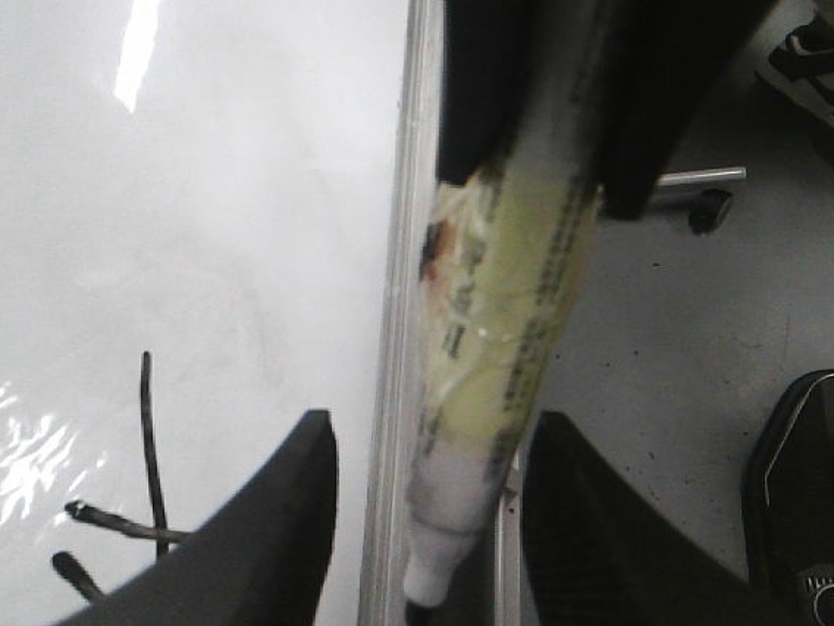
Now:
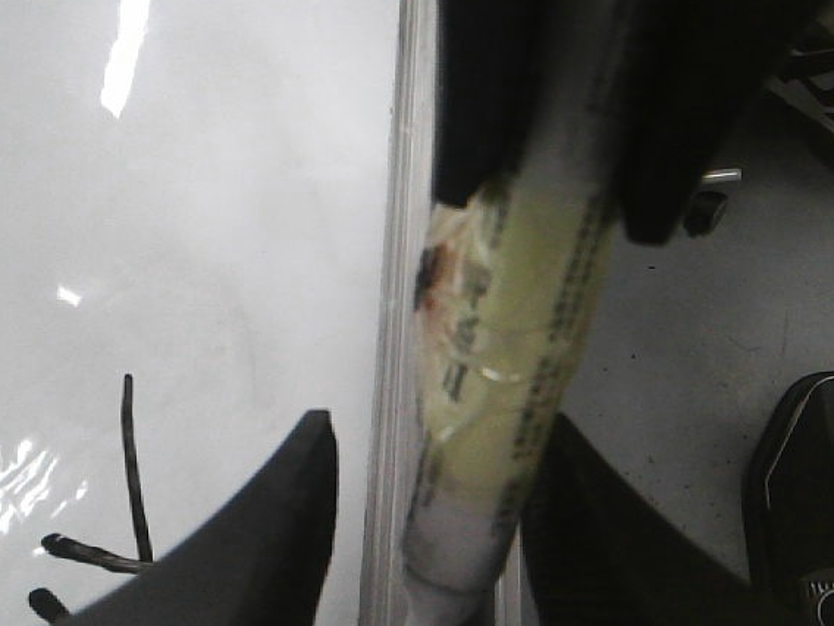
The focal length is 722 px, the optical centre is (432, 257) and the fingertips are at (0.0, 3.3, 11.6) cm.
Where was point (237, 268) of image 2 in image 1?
[249, 253]
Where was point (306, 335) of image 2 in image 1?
[314, 319]
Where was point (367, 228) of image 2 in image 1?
[374, 217]
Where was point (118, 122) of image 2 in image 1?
[132, 113]
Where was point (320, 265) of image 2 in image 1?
[328, 252]
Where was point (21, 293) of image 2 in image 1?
[47, 272]
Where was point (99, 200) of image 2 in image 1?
[117, 187]
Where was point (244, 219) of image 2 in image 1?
[256, 207]
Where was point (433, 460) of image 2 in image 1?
[433, 413]
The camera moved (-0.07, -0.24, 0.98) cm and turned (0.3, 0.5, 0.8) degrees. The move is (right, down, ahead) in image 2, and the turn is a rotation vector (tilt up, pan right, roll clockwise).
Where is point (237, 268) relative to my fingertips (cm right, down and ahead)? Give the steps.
Same point in image 1: (249, 253)
Lens distortion: small
Corrected for the turn = (249, 253) rotated by (-0.3, -0.5, -0.8) degrees = (242, 259)
Shift in y = 259 - 268 = -9 px, too small to triangulate
Depth by eye ≈ 22.9 cm
Right of the camera = (x - centre x) × depth / focal length = (237 - 432) × 22.9 / 722 = -6.2 cm
Down from the camera = (y - centre y) × depth / focal length = (268 - 257) × 22.9 / 722 = 0.3 cm
From the fingertips = (right, down, depth) - fingertips = (-6.2, 0.3, 22.9) - (0.0, 3.3, 11.6) = (-6.2, -3.0, 11.3) cm
Is that point where the fingertips would close? no
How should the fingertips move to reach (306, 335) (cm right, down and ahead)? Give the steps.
Same point in image 1: (314, 319)
Lens distortion: small
Corrected for the turn = (314, 319) rotated by (-0.3, -0.5, -0.8) degrees = (308, 325)
Shift in y = 325 - 335 = -10 px
Pixels from centre = 325 - 257 = 68 px
Depth = (focal length × move down - pixels from centre × move ahead) / shift = (722 × (-0.24) - 68 × 0.98) / (-10) = (-173.28 - 66.64) / (-10) = -239.92 / (-10) = 24.0 cm
Right of the camera = (x - centre x) × depth / focal length = (306 - 432) × 24.0 / 722 = -4.2 cm
Down from the camera = (y - centre y) × depth / focal length = (335 - 257) × 24.0 / 722 = 2.6 cm
From the fingertips = (right, down, depth) - fingertips = (-4.2, 2.6, 24.0) - (0.0, 3.3, 11.6) = (-4.2, -0.7, 12.4) cm
Is that point where the fingertips would close? no
